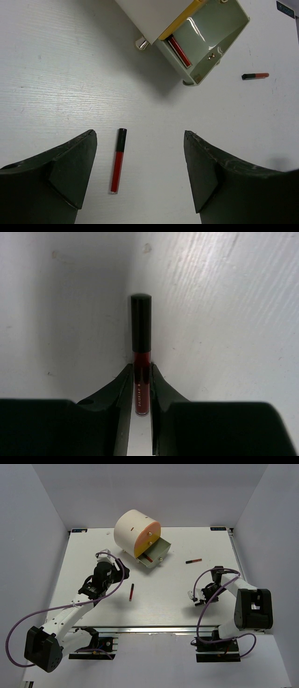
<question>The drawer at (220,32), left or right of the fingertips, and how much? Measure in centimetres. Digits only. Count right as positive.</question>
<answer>16.0</answer>
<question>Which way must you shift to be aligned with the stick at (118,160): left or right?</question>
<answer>left</answer>
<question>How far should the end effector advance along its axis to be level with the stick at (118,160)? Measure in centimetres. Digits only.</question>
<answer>4.6</answer>
